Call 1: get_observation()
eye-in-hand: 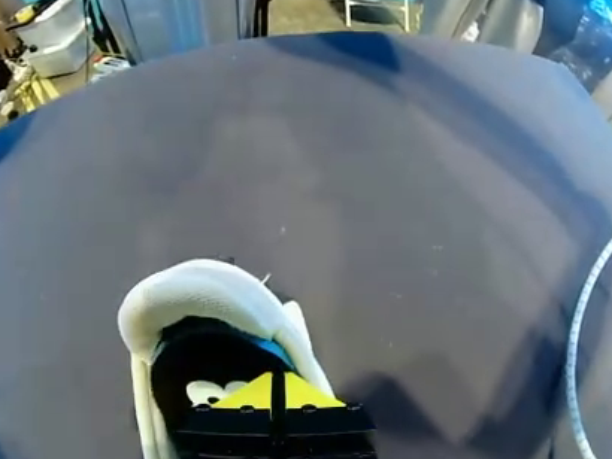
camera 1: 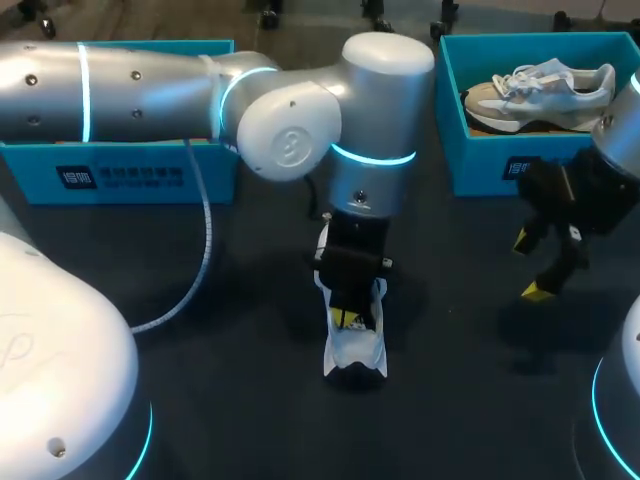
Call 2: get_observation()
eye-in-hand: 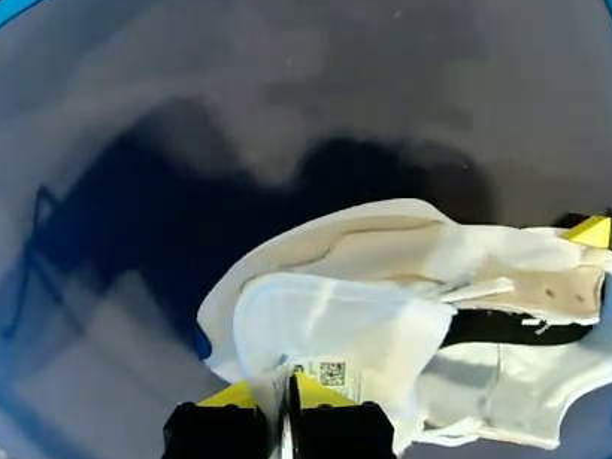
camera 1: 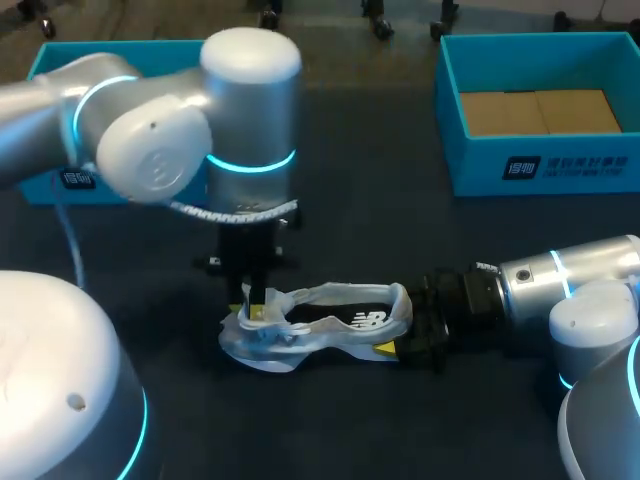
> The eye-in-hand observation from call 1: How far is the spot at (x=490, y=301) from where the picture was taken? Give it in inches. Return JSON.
{"answer_in": 8.5}
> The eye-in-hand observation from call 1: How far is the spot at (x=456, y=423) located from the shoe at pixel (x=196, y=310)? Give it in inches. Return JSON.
{"answer_in": 8.0}
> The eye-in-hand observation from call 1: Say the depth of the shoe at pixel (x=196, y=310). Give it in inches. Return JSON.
{"answer_in": 3.2}
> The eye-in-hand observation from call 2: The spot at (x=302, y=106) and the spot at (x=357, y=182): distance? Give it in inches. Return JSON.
{"answer_in": 2.3}
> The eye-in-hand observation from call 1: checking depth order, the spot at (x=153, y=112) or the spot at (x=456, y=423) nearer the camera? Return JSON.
{"answer": "spot at (x=456, y=423)"}
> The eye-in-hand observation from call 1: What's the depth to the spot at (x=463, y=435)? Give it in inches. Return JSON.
{"answer_in": 6.7}
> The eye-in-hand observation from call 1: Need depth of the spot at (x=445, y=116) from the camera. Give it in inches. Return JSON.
{"answer_in": 11.4}
